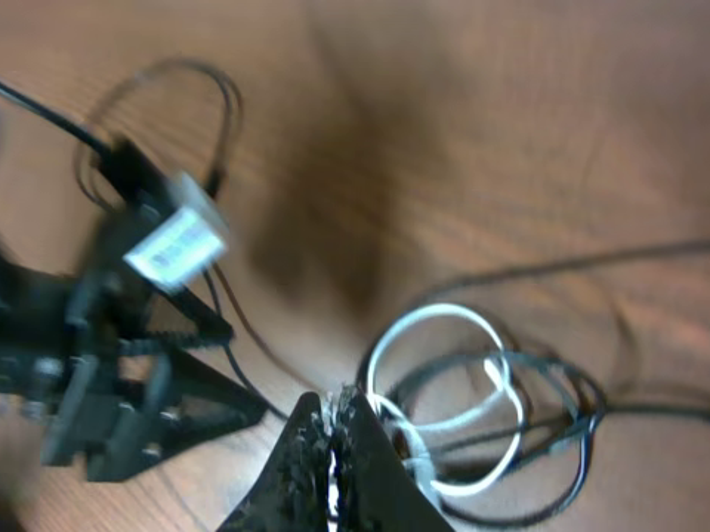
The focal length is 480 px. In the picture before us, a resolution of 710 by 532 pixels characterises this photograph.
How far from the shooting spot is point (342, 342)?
0.348 meters

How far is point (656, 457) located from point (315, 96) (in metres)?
0.337

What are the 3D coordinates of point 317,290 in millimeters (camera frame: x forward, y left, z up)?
(362, 29, -18)

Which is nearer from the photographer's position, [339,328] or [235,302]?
[339,328]

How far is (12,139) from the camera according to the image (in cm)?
53.7

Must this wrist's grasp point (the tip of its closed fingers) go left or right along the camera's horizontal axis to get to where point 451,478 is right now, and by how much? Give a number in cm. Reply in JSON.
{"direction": "right", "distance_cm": 6.8}

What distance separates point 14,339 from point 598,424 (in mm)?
302

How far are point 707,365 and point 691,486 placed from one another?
65mm

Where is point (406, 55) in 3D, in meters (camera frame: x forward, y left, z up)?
(0.372, -0.039, 0.163)

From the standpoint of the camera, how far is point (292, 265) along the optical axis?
1.225 feet

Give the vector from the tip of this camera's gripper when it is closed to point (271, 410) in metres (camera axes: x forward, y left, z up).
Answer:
(0.262, 0.056, -0.074)

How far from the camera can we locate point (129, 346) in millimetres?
210

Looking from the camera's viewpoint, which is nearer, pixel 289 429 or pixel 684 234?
pixel 289 429

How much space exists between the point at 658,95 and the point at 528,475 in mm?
244

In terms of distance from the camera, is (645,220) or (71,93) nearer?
(645,220)

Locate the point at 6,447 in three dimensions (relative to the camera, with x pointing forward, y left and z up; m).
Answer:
(0.449, 0.346, -0.180)

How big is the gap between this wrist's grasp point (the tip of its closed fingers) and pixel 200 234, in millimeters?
128

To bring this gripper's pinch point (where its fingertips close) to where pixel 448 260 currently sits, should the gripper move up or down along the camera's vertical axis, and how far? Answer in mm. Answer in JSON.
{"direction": "up", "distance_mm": 38}

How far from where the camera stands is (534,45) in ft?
1.110

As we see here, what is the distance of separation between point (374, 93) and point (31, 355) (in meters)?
0.294

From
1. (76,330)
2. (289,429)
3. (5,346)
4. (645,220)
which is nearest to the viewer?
(289,429)

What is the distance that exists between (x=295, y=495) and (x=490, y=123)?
0.321 m

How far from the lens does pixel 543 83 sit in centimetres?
33.1

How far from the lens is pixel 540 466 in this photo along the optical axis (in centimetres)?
29.1

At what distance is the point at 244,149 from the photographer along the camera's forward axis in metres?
0.411

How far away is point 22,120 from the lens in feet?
1.760

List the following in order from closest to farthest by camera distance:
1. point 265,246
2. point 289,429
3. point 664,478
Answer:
point 289,429
point 664,478
point 265,246
